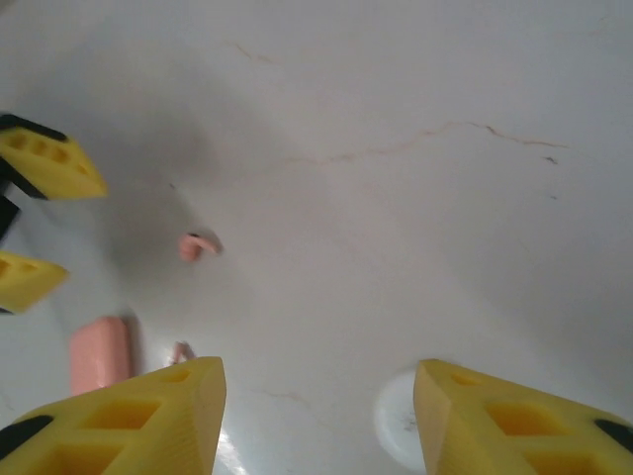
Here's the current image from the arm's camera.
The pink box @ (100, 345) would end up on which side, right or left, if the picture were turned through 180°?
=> right
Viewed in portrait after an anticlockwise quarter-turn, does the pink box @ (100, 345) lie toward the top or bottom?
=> bottom
